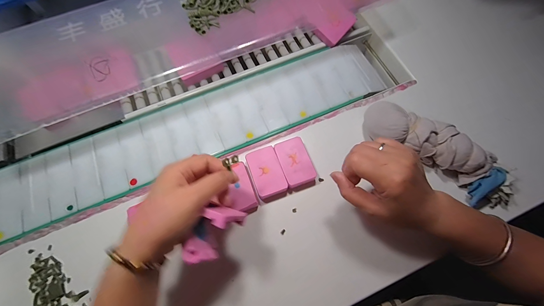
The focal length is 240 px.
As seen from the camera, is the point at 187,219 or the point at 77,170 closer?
the point at 187,219

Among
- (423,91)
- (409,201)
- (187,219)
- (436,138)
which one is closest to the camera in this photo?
(187,219)

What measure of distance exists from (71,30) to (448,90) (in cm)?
90.6

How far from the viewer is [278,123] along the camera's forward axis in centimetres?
39.7

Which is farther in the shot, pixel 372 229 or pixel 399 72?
pixel 399 72

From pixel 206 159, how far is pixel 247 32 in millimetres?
294

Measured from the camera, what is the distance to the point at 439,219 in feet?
0.839

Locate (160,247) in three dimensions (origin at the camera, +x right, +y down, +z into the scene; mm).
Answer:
(-96, 81, 208)

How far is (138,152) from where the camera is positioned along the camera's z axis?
1.256 ft

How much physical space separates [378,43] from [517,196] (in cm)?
34.6

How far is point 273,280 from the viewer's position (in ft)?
1.071

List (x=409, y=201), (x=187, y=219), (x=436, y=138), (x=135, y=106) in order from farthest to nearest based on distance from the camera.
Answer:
(x=135, y=106)
(x=436, y=138)
(x=409, y=201)
(x=187, y=219)

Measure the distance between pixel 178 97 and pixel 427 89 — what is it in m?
0.746

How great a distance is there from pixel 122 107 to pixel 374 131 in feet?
1.393

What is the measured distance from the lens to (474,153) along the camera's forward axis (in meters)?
0.329

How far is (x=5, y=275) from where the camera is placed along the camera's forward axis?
14.08 inches

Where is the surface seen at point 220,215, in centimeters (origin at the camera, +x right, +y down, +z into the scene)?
(-4.9, 6.0, 23.1)

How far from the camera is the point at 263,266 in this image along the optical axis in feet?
1.086

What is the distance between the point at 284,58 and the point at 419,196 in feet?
1.074

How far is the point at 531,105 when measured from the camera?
57.1 cm

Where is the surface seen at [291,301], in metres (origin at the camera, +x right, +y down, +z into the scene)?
(0.026, 0.196, 0.317)

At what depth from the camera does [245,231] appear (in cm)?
34.2

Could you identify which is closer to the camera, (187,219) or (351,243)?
(187,219)
